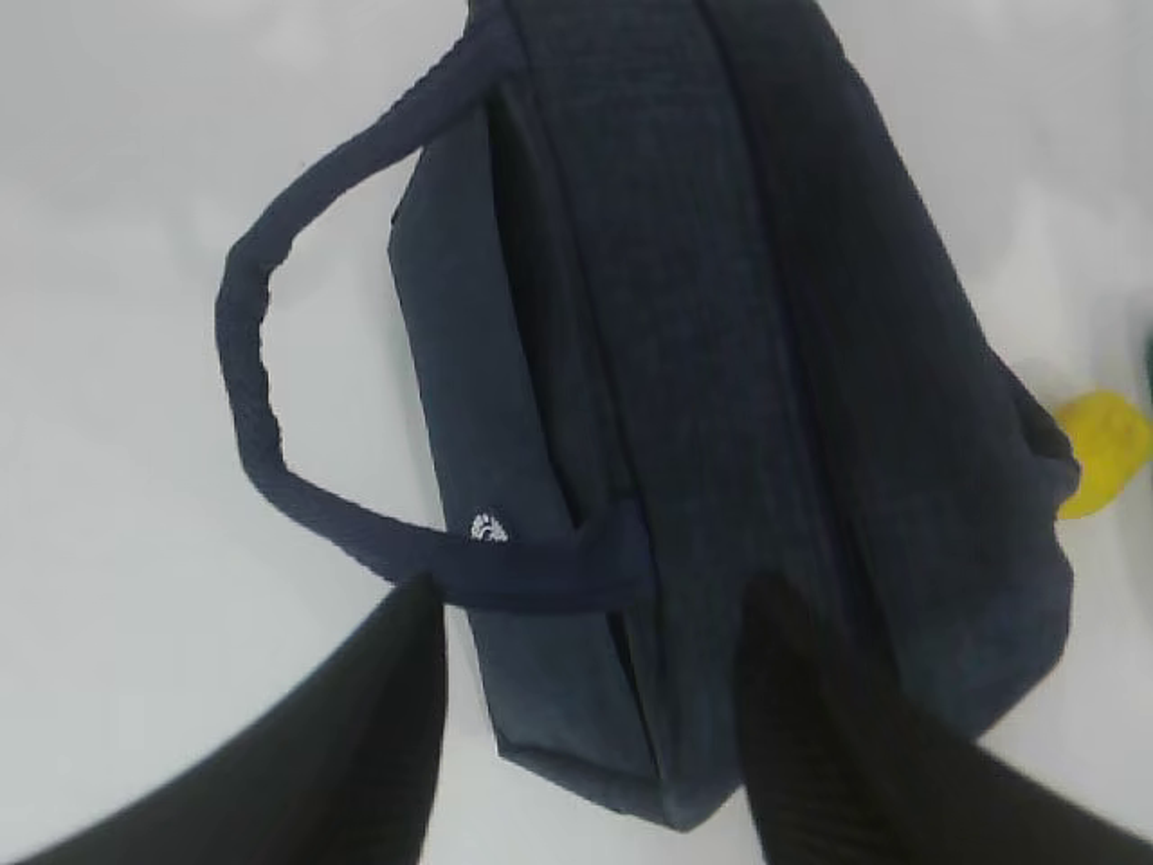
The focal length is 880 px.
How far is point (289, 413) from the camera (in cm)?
34.7
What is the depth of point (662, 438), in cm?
17.9
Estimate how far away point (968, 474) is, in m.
0.20
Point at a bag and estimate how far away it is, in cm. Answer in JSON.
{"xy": [719, 325], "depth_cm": 19.0}
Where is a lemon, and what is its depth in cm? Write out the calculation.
Location: (1105, 451)
Edges: (1100, 389), (1108, 504)
Span in pixels = sqrt((1108 - 1100)**2 + (504 - 389)**2) = 115 px
Physical span ~ 5.4 cm
Depth = focal length * physical span / span in pixels = 880 * 5.4 / 115 = 41.3 cm
